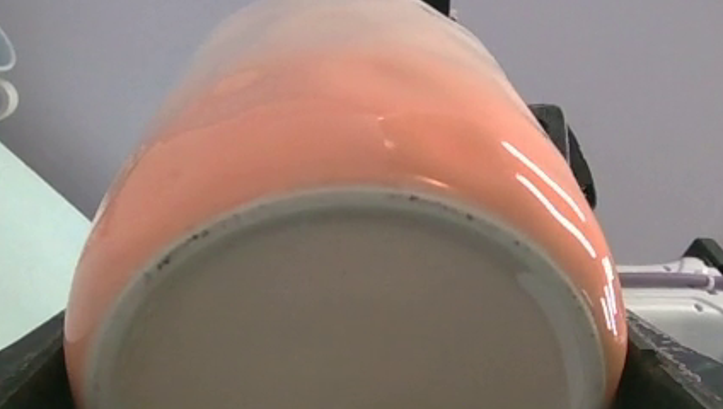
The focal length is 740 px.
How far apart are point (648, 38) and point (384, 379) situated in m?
0.746

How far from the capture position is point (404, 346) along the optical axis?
96 millimetres

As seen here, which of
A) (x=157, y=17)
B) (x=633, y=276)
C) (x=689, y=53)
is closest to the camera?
(x=633, y=276)

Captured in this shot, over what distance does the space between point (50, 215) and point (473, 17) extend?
449 mm

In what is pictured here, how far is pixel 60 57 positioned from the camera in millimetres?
721

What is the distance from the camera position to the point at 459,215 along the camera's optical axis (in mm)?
88

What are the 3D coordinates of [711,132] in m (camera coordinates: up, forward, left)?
(0.080, 0.804, -0.386)

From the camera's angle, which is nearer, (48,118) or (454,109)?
(454,109)

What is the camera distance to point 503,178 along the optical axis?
92 millimetres

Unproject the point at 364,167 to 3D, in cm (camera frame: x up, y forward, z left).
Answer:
(0.4, 8.7, 0.0)

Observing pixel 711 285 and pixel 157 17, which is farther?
pixel 157 17

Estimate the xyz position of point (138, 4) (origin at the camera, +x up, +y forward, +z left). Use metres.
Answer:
(0.192, 0.707, 0.214)

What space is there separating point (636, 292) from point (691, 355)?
35.3 centimetres

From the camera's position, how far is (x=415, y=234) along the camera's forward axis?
0.292 ft

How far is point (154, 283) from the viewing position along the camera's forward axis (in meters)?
0.090

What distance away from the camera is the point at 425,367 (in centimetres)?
9.8

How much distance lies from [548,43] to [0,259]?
54.9 centimetres

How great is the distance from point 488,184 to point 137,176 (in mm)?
48

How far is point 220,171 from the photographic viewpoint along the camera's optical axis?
0.091 m

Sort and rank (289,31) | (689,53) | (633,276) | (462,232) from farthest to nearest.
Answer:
(689,53) → (633,276) → (289,31) → (462,232)

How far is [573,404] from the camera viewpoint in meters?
0.102
